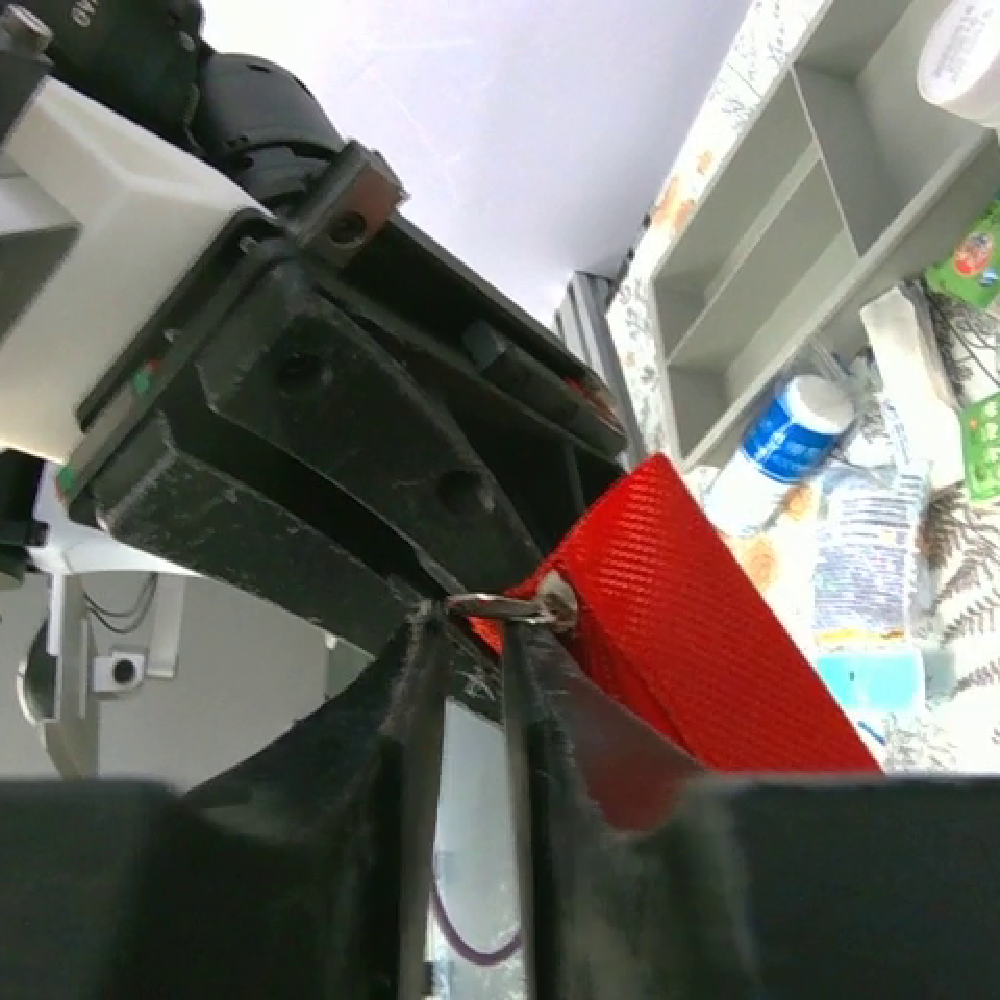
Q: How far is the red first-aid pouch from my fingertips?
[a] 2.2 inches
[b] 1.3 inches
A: [b]
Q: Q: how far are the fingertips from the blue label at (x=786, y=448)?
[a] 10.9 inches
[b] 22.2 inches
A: [a]
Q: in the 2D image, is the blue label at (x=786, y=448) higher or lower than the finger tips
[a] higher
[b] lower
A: [a]
